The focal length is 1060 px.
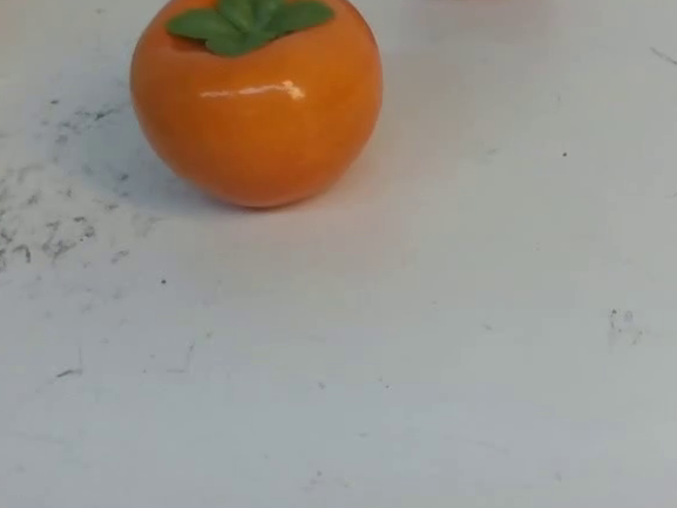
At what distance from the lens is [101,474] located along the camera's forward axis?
0.953 ft

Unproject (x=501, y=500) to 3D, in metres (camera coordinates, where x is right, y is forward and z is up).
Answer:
(0.041, 0.263, -0.062)

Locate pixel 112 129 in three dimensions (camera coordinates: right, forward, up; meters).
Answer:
(-0.084, 0.426, 0.047)

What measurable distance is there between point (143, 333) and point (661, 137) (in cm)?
19.1

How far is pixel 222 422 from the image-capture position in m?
0.299

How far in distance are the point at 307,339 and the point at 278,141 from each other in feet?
0.213

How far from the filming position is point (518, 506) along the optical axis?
10.25 inches

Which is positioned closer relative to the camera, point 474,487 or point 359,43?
point 474,487

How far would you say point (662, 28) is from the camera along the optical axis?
0.435 meters

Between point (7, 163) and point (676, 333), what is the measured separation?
0.253 meters

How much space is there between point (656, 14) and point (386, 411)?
0.243 metres

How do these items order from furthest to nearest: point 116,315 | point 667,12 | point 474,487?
point 667,12 → point 116,315 → point 474,487

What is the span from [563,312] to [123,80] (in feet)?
0.740

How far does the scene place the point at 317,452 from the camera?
28.5cm

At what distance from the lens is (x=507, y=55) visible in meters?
0.433

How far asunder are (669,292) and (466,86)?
0.141m

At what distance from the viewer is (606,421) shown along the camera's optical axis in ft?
0.909

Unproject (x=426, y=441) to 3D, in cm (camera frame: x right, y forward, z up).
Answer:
(2.3, 28.2, -5.0)

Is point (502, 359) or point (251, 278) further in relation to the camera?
point (251, 278)

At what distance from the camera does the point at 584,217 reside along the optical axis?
1.134ft

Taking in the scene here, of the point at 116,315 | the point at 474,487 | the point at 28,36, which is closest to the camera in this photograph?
the point at 474,487

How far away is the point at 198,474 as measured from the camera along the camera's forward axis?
0.936 feet
